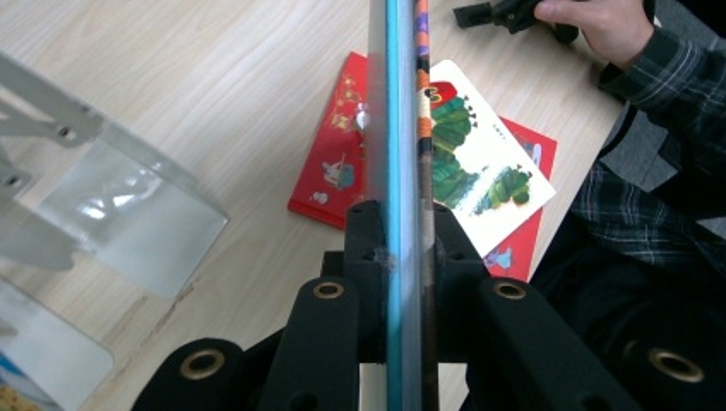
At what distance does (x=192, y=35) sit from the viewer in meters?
0.362

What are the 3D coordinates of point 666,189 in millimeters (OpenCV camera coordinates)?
(432, -24, 523)

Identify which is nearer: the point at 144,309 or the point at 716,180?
the point at 144,309

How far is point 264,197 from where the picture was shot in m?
0.345

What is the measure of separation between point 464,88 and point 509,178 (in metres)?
0.104

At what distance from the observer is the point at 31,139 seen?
1.033 ft

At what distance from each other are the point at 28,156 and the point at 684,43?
0.633 metres

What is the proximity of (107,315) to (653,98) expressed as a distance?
0.580 metres

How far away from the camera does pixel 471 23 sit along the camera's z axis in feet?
1.341

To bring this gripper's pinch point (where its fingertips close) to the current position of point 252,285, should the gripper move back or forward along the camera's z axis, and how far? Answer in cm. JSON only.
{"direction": "forward", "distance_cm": 21.6}

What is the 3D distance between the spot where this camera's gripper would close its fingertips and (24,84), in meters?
0.201

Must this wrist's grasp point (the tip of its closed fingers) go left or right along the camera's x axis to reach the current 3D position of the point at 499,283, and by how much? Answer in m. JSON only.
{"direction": "right", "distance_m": 0.018}

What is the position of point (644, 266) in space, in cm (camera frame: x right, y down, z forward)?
(32.6, 7.0, 42.6)

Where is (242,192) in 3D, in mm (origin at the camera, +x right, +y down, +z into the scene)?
(-111, -12, 343)

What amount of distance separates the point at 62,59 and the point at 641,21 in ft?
1.848

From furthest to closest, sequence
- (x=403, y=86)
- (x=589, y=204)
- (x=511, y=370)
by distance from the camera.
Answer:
(x=589, y=204) > (x=403, y=86) > (x=511, y=370)

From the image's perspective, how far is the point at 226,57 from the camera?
0.365m

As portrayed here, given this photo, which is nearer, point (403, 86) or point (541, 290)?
point (403, 86)

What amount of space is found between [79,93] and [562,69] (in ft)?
1.671

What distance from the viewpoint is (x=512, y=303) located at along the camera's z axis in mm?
68

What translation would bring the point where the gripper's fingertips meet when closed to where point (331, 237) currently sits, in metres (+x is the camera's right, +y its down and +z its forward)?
(-0.039, 0.022, 0.237)

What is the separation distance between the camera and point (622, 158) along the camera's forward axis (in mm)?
1302

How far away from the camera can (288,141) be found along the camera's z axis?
1.181 ft

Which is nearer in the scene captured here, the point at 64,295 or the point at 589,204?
the point at 64,295

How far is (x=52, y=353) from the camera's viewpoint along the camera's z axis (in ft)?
0.949

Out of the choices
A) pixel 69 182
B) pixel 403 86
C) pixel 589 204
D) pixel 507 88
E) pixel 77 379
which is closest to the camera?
pixel 403 86

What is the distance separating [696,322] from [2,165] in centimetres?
62.4
